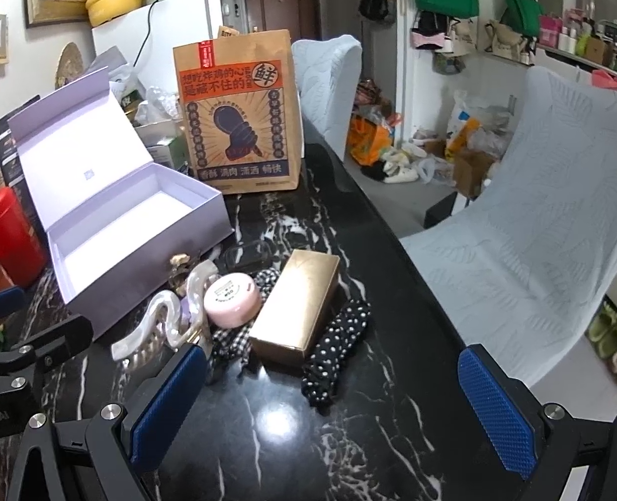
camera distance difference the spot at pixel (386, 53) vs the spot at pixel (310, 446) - 171 cm.
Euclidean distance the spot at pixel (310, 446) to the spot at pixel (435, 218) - 134 cm.
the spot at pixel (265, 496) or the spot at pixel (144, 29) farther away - The spot at pixel (144, 29).
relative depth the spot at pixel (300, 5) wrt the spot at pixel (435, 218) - 156 cm.
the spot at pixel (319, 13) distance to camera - 293 cm.
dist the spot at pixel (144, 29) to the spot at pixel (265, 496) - 127 cm.
